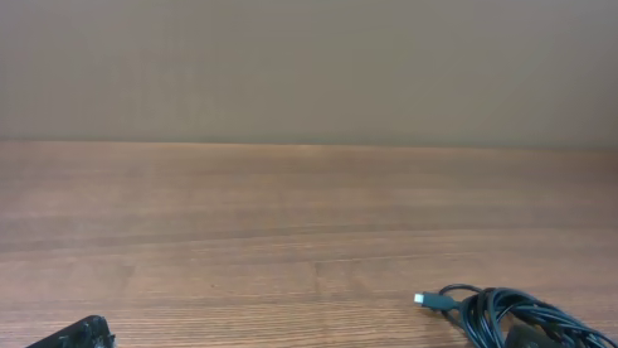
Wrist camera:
The estimated distance from the plain beige wall at 312,44 to the spot at pixel 252,121 is 141 millimetres.
Judging by eye, the plain beige wall at 312,44 is 574 millimetres from the camera.
The spot at pixel 310,124 lies at roughly 629 millimetres from the camera.
